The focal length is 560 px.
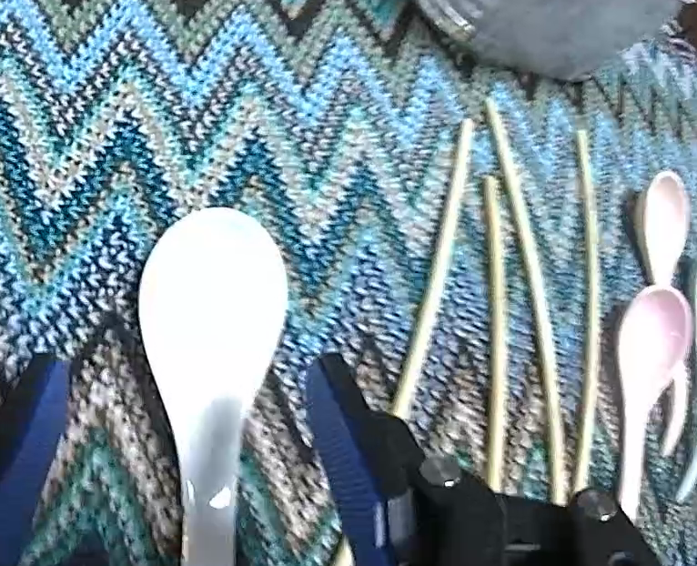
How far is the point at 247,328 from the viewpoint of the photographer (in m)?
0.160

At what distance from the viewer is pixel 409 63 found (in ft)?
0.773

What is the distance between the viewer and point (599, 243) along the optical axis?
268 millimetres

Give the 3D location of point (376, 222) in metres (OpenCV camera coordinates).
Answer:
(0.010, -0.022, 0.204)

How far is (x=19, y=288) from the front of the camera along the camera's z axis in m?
0.131

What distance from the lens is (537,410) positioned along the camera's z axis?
221 mm

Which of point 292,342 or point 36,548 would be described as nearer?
point 36,548

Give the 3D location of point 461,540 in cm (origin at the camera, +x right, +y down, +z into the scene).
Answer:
(1.8, 3.6, 7.2)

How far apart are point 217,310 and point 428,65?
0.512 ft

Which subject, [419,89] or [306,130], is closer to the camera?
[306,130]

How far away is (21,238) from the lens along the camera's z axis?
136mm

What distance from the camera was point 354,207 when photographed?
7.89 inches

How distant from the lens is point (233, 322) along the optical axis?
15.8cm

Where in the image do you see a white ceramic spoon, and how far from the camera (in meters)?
[212, 330], 0.155 meters

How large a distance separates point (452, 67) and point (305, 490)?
0.195m

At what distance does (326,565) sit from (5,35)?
0.691ft

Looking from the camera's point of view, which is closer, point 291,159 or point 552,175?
point 291,159

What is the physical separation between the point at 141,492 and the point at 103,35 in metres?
0.154

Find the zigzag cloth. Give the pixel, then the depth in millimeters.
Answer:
(106, 58), 168 millimeters
